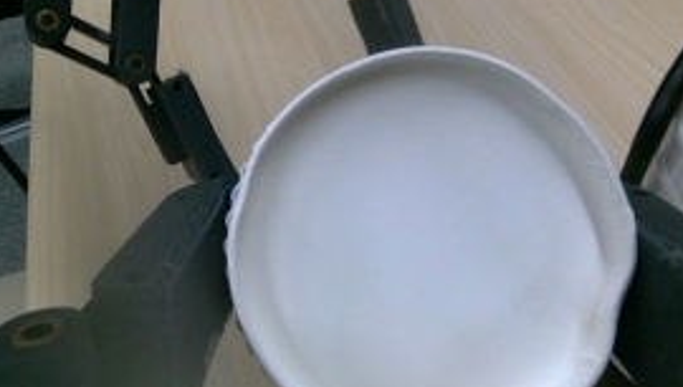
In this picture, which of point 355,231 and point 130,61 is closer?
point 355,231

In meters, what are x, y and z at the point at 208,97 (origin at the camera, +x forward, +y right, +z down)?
(0.349, -0.084, -0.061)

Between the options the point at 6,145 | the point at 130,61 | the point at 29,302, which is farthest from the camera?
the point at 6,145

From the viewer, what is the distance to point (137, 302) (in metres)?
0.068

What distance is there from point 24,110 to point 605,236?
1453 millimetres

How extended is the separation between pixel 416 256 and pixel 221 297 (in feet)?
0.102

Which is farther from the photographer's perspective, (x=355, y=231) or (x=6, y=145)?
(x=6, y=145)

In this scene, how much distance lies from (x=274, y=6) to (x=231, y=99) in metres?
0.094

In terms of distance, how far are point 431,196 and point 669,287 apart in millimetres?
34

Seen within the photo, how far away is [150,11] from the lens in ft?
0.467

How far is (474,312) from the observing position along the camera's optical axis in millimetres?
79

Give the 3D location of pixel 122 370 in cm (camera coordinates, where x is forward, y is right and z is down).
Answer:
(6.9, -2.7, 2.2)

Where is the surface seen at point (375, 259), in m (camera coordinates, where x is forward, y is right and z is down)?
(0.079, 0.005, 0.009)

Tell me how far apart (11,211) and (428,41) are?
109.7 centimetres

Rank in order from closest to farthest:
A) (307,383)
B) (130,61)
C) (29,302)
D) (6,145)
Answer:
(307,383), (130,61), (29,302), (6,145)

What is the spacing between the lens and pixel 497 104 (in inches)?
3.06

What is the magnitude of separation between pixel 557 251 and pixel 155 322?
0.056 metres

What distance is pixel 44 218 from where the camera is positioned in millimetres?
305

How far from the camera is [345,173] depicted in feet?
0.260

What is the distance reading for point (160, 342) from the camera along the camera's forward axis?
68mm

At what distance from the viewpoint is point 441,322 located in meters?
0.079

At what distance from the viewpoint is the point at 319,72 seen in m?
0.349

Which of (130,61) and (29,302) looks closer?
(130,61)
